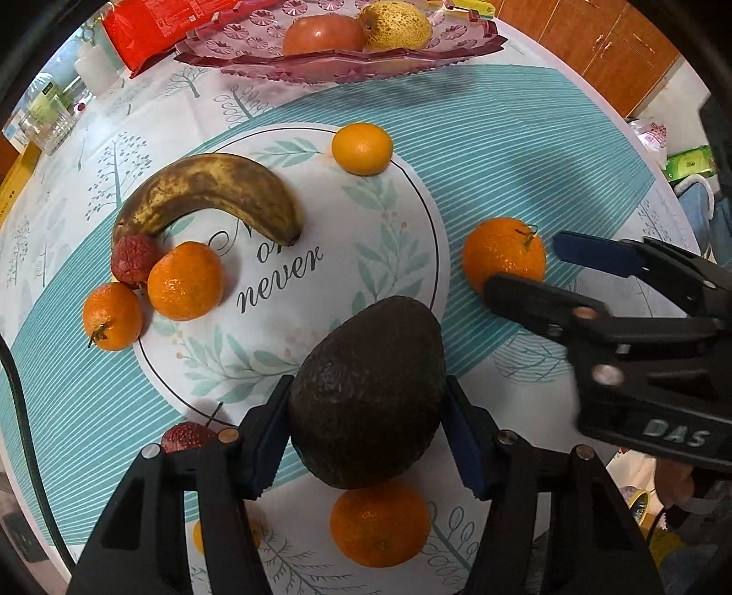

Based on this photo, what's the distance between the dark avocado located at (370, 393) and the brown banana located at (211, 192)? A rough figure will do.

Around 13 centimetres.

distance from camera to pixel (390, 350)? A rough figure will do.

Around 9 centimetres.

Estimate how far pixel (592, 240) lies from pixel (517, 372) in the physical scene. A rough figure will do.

Around 9 centimetres.

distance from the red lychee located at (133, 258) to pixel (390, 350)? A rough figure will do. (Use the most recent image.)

Around 14 centimetres.

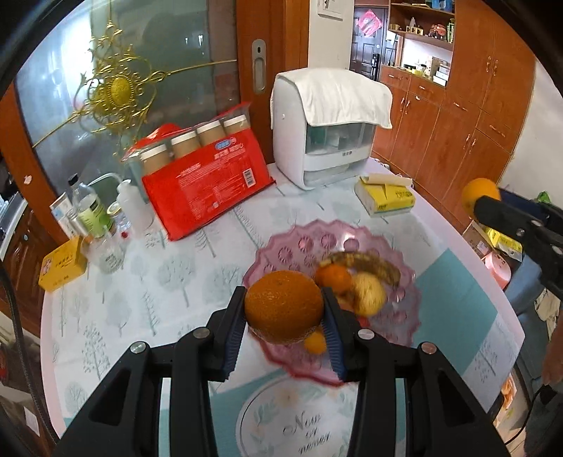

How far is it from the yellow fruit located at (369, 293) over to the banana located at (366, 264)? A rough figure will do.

Around 6 centimetres.

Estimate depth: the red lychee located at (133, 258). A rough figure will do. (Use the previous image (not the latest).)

Around 11 centimetres.

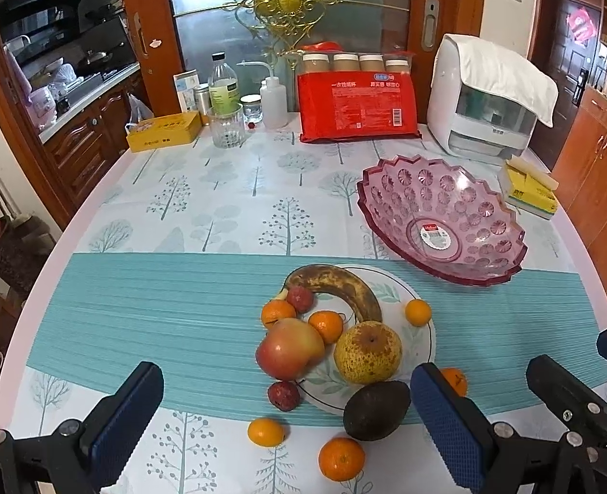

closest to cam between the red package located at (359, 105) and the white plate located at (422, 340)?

The white plate.

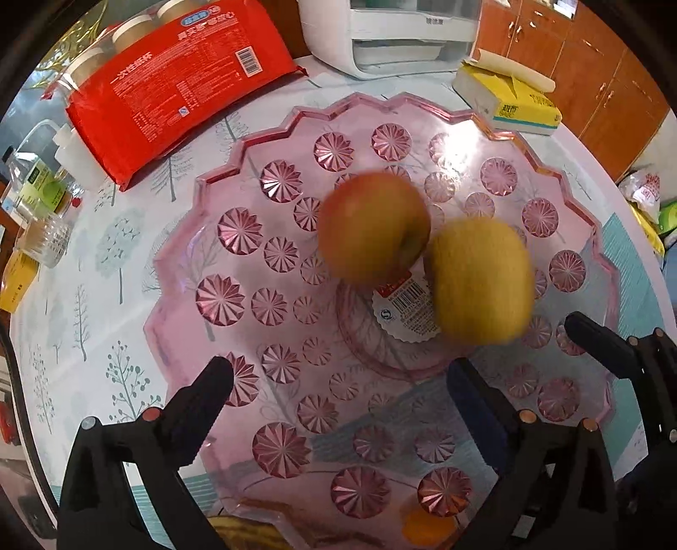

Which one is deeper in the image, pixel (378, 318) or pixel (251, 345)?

Pixel (378, 318).

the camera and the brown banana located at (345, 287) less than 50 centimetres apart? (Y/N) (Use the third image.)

Y.

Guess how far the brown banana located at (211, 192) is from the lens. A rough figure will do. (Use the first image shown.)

Around 13 centimetres.

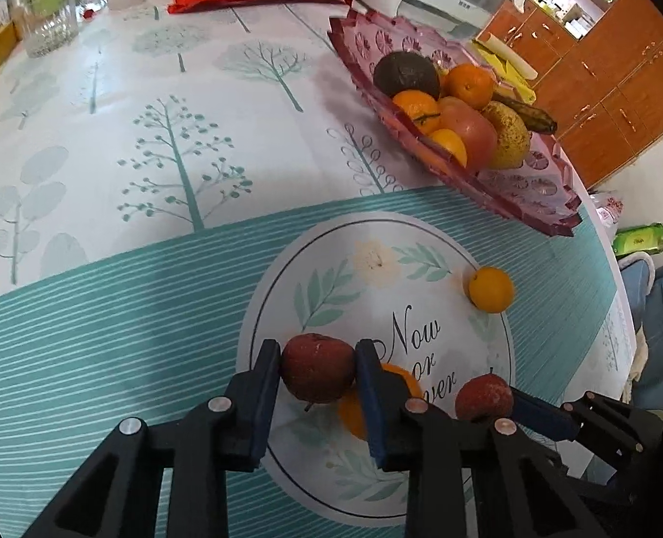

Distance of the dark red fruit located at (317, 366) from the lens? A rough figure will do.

Around 11 centimetres.

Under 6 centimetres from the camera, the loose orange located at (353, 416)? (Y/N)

N.

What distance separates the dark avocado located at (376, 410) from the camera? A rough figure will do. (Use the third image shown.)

Around 24 centimetres.

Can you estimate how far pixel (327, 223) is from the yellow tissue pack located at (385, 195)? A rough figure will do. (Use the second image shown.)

Around 20 centimetres.

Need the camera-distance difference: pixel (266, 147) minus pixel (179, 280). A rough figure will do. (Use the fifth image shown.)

Around 5 centimetres.

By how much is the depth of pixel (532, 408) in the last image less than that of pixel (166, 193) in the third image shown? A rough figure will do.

40 centimetres.

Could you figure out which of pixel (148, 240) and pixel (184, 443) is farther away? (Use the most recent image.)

Pixel (148, 240).

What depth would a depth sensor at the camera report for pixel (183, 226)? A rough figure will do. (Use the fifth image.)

Around 15 centimetres.

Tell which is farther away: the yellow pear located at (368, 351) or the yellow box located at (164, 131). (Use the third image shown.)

The yellow box.

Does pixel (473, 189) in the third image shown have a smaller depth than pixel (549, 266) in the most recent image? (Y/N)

N.

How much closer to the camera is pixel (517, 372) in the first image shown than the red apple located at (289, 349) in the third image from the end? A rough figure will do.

13 centimetres.

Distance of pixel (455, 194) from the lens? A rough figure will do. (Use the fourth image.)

Around 17 centimetres.

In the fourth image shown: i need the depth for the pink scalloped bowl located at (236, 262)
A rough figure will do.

Around 14 centimetres.

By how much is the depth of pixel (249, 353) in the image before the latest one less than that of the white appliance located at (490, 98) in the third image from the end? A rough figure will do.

38 centimetres.

